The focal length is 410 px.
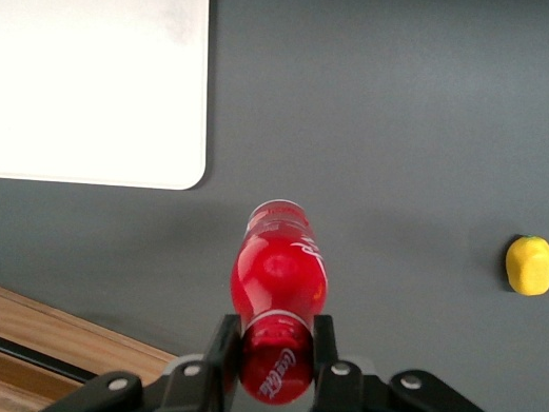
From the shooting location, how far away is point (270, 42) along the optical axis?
0.47 metres

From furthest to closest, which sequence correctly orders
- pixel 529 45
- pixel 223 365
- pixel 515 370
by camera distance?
1. pixel 515 370
2. pixel 529 45
3. pixel 223 365

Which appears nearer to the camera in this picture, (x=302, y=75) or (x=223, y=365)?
(x=223, y=365)

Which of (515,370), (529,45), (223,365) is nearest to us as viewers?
(223,365)

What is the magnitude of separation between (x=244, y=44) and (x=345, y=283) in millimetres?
330

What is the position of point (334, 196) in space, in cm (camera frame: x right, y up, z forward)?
(7.7, 1.2, 51.6)

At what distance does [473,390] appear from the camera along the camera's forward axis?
0.58 meters

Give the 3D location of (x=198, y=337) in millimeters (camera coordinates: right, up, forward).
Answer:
(-105, -183, 573)

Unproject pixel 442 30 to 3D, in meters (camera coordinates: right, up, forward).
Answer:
(0.197, 0.207, 0.461)

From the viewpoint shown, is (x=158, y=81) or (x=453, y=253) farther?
(x=453, y=253)

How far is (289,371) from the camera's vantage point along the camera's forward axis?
13.5cm

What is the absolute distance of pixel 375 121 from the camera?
19.32 inches

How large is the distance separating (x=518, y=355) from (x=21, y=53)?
0.76 m

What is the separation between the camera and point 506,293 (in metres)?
0.54

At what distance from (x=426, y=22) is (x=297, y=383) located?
1.500ft

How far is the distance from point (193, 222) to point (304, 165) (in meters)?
0.16

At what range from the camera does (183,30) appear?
1.550 ft

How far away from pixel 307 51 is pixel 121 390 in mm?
441

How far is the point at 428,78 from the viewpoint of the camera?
476mm

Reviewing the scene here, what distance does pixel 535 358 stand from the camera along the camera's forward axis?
0.56 meters

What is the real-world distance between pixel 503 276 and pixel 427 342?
139 millimetres

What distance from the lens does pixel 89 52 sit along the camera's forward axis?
48.3 centimetres
